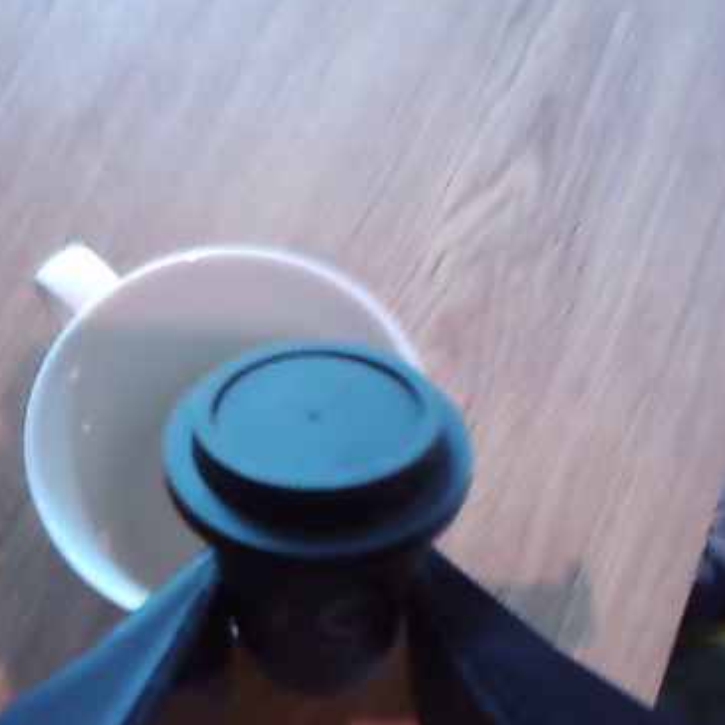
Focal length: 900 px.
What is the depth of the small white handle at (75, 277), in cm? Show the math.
Real span ≈ 1.4 cm
Opposite edges: (55, 298), (98, 254)
Apparent span = √((98 − 55)² + (298 − 254)²) = 62 px
Depth = focal length × real span / apparent span = 900 × 1.4 / 62 = 20.3 cm
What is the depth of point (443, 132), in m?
0.30
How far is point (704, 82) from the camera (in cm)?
30.6
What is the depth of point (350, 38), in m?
0.32
